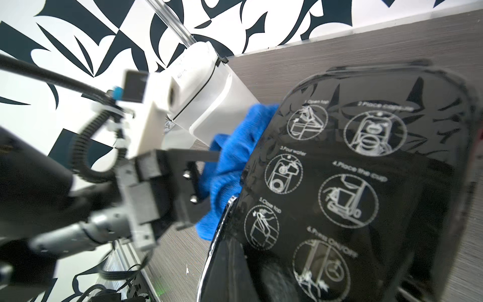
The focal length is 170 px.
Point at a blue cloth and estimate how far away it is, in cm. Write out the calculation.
Pixel: (220, 176)
Endpoints: (197, 232), (253, 106)
Apparent size = sqrt((253 - 197)^2 + (232 - 106)^2) = 138 px
Physical size: about 12.1 cm
Depth = focal length * physical size / apparent size = 170 * 12.1 / 138 = 14.9 cm
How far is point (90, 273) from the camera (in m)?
0.626
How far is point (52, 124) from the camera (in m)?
0.474
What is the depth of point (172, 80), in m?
0.165
